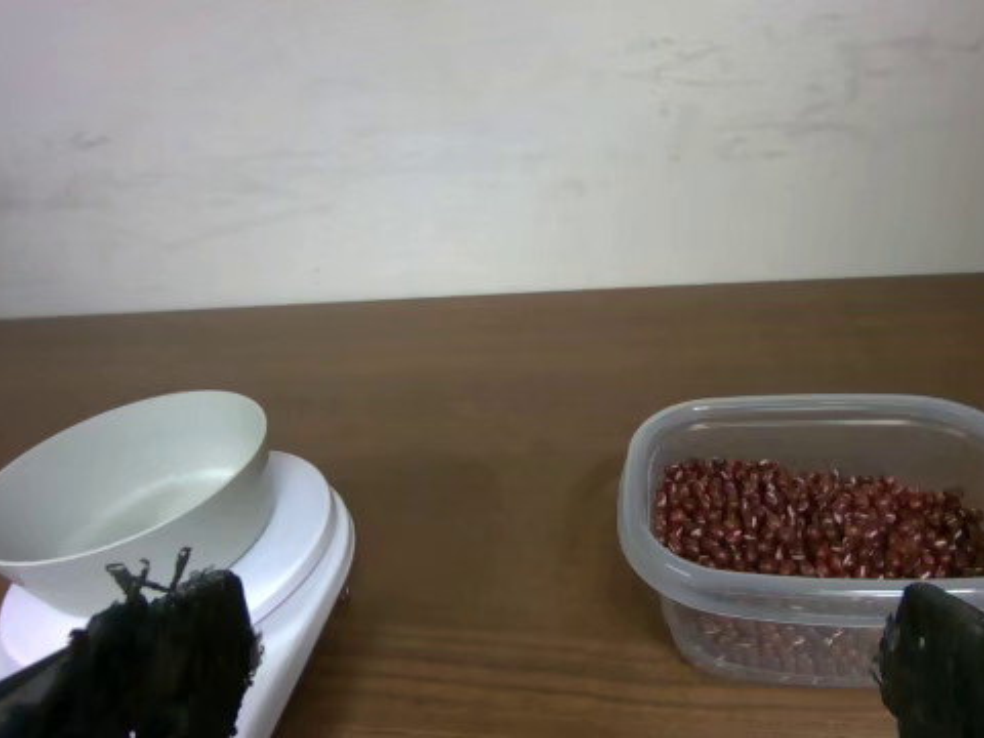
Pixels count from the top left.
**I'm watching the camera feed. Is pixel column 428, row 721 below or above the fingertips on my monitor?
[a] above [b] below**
b

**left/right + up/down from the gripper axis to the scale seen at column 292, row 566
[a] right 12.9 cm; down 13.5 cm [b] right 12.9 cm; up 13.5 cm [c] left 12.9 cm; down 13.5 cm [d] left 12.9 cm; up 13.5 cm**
c

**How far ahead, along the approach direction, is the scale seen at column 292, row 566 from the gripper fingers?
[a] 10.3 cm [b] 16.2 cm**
b

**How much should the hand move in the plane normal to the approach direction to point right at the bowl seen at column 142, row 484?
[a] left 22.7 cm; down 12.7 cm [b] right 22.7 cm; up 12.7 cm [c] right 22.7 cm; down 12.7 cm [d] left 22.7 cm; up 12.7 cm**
a

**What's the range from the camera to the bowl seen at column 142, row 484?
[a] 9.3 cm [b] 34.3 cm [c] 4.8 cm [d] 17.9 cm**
b

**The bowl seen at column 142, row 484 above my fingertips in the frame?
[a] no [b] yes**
b

